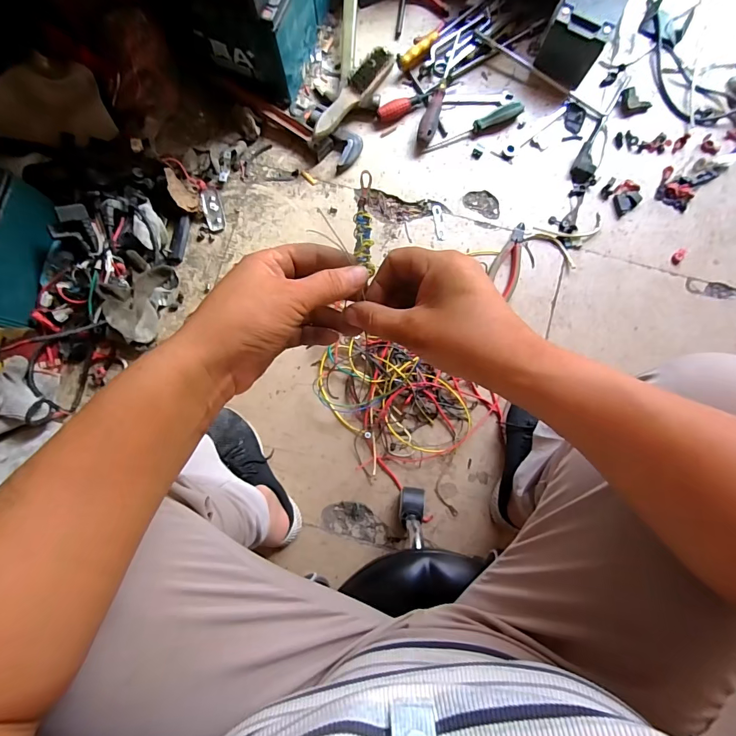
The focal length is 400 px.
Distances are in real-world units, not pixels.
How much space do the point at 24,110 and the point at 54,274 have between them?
0.25 meters

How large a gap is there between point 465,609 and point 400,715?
227 mm

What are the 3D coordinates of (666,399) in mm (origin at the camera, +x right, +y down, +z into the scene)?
(162, 17, 218)

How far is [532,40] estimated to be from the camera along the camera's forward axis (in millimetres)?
764

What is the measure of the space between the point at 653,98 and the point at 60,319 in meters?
1.14

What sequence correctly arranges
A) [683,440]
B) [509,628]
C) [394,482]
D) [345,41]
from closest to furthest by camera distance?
[683,440] < [509,628] < [394,482] < [345,41]

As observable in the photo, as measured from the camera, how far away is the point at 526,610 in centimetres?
35.6

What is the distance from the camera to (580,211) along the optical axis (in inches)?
29.01

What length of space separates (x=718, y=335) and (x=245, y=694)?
0.87 meters

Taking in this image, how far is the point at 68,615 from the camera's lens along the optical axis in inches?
7.99

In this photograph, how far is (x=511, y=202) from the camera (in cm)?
74.4

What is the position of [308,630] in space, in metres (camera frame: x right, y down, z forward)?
(-0.051, 0.224, 0.344)

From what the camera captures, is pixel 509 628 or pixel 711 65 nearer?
pixel 509 628

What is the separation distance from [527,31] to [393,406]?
0.76 m

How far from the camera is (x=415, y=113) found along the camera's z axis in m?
0.75

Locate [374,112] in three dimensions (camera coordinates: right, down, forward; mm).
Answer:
(13, -476, 751)

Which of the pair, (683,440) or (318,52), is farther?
(318,52)

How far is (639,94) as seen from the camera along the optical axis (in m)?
0.75

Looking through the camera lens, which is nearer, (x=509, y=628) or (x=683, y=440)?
(x=683, y=440)

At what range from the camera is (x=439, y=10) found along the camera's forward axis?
30.63 inches

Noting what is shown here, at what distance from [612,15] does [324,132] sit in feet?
1.81

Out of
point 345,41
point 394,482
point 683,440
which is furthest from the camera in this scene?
point 345,41

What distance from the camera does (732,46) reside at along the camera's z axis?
75.7cm
